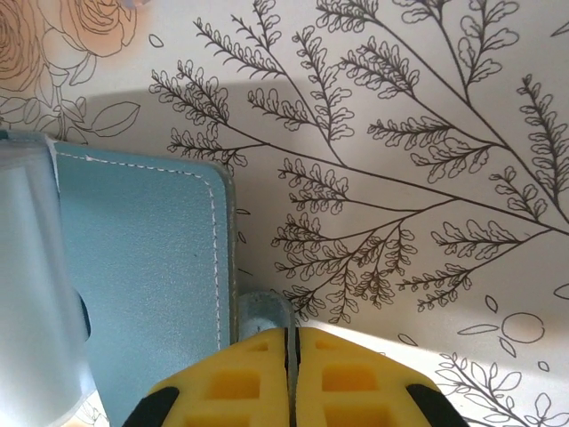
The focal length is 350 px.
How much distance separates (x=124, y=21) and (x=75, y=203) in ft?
0.170

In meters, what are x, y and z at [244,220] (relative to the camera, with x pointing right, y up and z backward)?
(-0.012, -0.002, -0.100)

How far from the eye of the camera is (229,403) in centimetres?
5.7

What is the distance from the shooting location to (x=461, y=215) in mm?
80

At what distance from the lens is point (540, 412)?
90 millimetres

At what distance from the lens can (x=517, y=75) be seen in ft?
0.224

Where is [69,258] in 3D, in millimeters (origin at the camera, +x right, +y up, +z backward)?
(-68, -14, -107)

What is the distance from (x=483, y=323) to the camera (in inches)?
3.43

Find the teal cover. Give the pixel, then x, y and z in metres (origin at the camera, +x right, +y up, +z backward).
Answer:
(142,267), at (-0.039, -0.014, -0.092)

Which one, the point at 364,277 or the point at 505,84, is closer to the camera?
the point at 505,84

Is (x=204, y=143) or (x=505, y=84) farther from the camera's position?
(x=204, y=143)

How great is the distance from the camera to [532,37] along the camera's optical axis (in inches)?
2.59

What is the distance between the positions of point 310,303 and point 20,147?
95 mm

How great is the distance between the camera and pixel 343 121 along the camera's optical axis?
0.082 meters

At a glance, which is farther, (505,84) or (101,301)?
(101,301)

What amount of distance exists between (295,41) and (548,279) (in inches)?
3.15

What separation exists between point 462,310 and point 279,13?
0.279ft

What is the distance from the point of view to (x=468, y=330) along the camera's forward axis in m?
0.089
